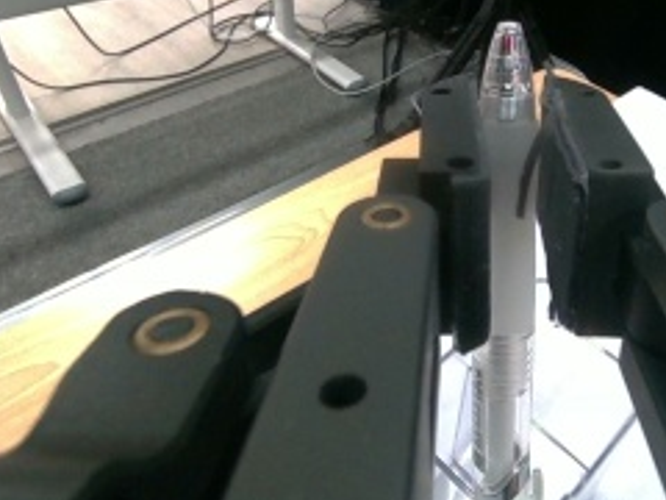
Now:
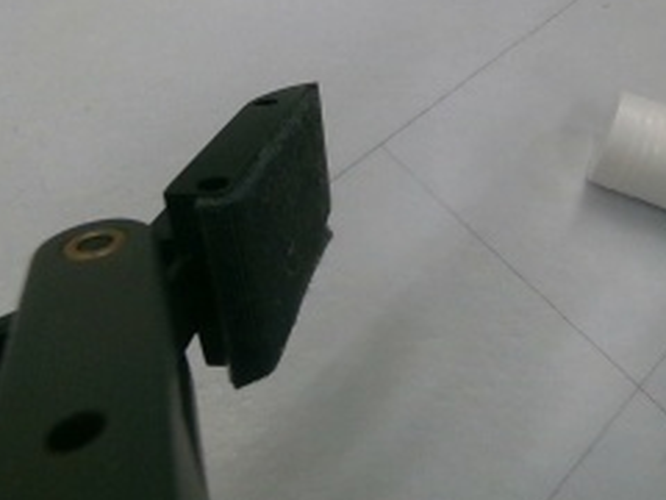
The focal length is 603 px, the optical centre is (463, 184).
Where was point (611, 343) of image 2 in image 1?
out of view
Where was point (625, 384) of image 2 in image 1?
out of view
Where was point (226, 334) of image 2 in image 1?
on the gripper
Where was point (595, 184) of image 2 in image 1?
out of view
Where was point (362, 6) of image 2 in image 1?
out of view
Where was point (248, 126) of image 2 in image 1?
on the gripper
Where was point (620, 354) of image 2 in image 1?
out of view
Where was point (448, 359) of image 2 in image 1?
out of view
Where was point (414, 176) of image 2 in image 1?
out of view
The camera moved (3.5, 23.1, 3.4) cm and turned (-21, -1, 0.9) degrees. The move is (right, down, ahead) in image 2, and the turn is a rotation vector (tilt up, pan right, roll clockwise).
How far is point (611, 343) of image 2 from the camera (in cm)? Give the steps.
Same point in image 1: out of view, so can't triangulate
Depth by eye ≈ 14.6 cm
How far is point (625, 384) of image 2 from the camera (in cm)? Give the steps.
Same point in image 1: out of view, so can't triangulate
Depth by eye ≈ 14.1 cm
